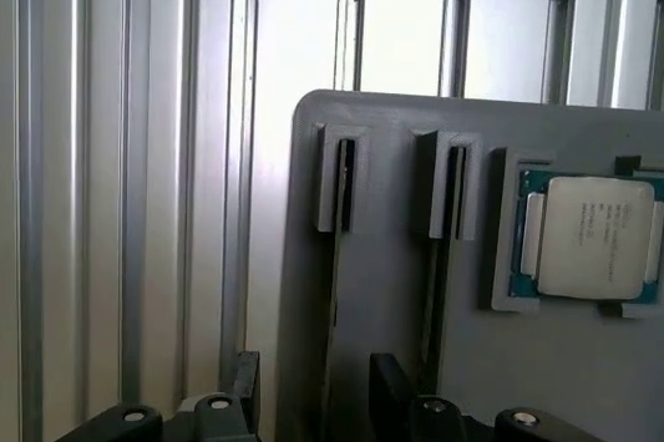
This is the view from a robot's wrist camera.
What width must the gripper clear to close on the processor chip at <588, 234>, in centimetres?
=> 5.2
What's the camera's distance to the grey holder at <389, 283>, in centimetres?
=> 18.4
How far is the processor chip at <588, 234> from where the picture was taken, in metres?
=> 0.169
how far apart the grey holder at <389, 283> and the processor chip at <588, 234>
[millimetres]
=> 70
